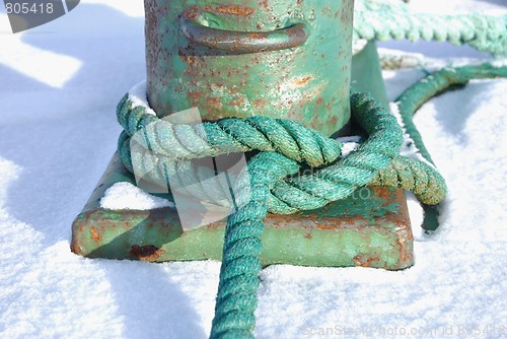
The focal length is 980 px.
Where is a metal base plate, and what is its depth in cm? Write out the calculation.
Position in the image: (284, 234)
Endpoints: (74, 228), (412, 238)
Span in the image = sqrt((412 - 74)**2 + (238 - 228)**2) = 338 px
Real span ~ 38.0 cm
Distance from the camera = focal length * real span / span in the image = 980 * 38.0 / 338 = 110.2 cm
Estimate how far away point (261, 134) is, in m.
1.086
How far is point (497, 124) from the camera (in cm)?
140.3
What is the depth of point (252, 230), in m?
1.006
